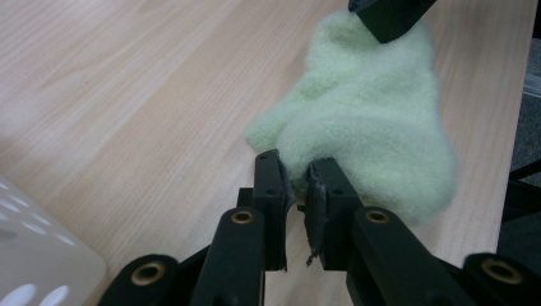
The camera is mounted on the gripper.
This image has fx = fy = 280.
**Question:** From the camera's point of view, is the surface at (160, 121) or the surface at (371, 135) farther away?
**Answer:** surface at (160, 121)

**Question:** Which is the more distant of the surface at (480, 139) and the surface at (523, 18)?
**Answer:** surface at (523, 18)

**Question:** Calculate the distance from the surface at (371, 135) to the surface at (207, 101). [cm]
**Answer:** 10.4

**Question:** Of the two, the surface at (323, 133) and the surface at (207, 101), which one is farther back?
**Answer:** surface at (207, 101)

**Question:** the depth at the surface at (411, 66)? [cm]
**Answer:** 10.0

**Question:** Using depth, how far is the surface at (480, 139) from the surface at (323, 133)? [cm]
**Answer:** 10.4

